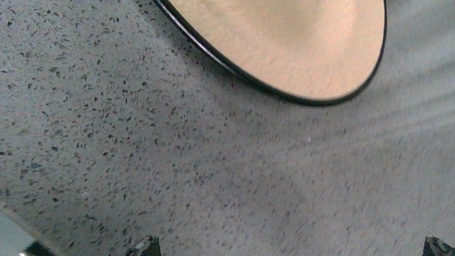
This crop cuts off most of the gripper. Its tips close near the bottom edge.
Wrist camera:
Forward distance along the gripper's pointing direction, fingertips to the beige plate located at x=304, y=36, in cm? 17.6
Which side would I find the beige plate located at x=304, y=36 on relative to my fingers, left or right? right
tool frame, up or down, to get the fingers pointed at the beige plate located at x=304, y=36 up
